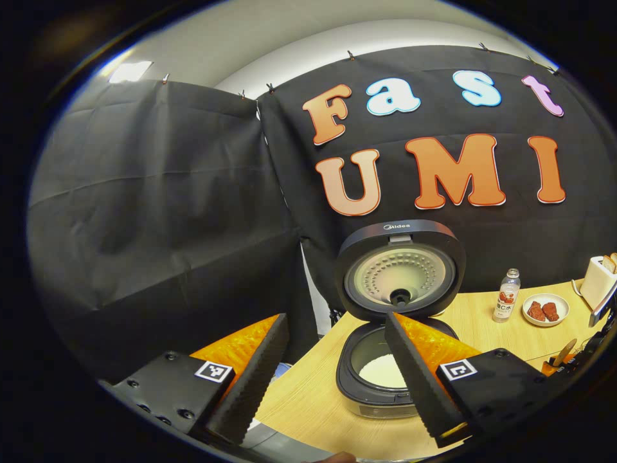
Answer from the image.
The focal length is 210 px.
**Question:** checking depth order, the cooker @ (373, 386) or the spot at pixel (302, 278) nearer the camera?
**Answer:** cooker @ (373, 386)

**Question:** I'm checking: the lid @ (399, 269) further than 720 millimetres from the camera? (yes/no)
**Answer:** no

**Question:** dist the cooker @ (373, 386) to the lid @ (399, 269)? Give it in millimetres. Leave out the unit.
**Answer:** 242

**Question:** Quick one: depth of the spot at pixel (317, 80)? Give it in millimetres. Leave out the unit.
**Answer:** 872

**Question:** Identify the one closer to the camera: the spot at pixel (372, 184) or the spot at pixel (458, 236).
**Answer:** spot at pixel (458, 236)

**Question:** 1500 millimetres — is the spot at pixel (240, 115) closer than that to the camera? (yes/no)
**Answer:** yes

